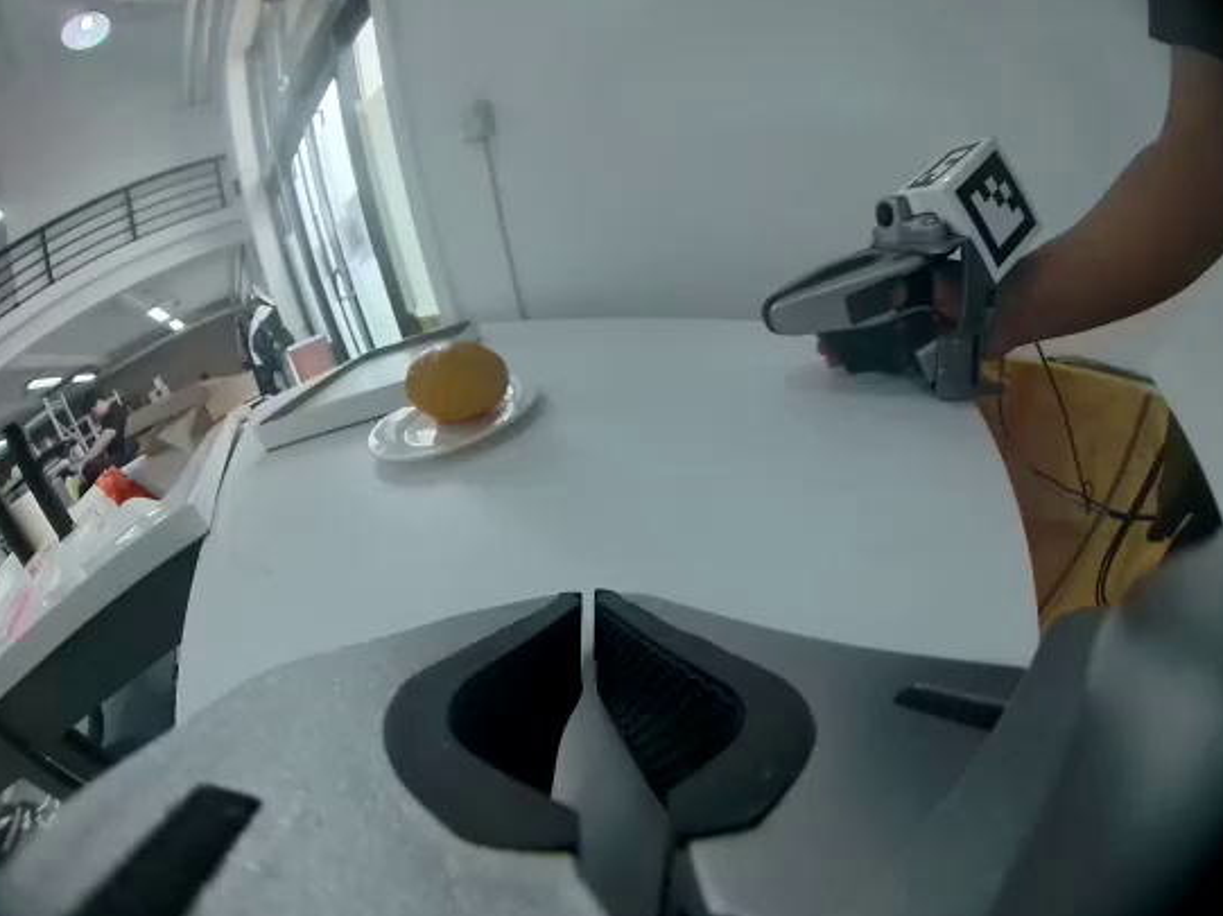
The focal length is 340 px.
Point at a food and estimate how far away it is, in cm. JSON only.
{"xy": [455, 383], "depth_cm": 25.1}
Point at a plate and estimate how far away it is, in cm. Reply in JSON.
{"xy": [403, 435], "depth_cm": 27.4}
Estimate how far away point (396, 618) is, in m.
0.12
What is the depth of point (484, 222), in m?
0.80
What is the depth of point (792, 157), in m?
0.38
